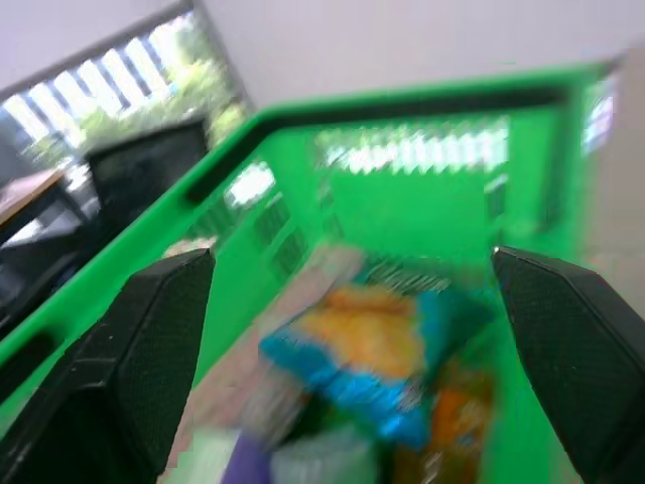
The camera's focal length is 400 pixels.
Compared with point (326, 161), is point (415, 293) farther from the camera?
A: Yes
B: No
-> B
Compared with point (382, 399), is point (303, 220) farther from the camera?
A: No
B: Yes
-> B
Compared with point (346, 301), is point (294, 404) farther from the camera?
A: Yes
B: No
-> B
